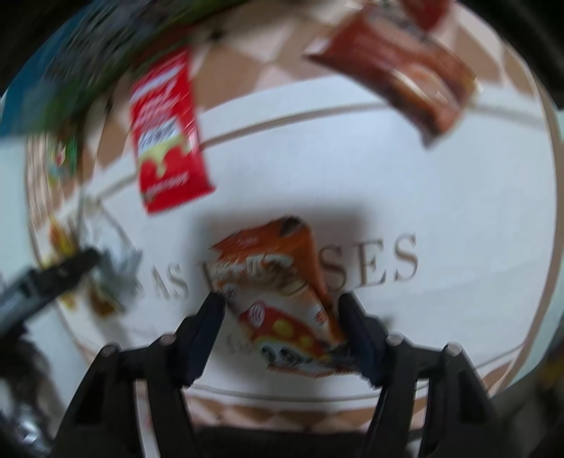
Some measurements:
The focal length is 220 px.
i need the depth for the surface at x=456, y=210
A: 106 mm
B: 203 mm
A
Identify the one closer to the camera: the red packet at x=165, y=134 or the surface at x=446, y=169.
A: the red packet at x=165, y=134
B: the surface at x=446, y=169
B
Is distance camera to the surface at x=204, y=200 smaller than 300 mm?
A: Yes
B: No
A
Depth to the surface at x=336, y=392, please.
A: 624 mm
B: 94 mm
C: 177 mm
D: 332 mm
C
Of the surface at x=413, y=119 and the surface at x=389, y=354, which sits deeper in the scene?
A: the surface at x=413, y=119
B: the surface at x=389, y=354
A
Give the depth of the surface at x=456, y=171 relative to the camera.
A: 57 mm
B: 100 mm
B
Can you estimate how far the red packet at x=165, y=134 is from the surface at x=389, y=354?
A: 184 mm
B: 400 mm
A
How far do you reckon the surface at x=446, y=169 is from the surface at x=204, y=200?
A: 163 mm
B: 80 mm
A
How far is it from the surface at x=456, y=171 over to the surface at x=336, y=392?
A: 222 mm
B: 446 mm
A
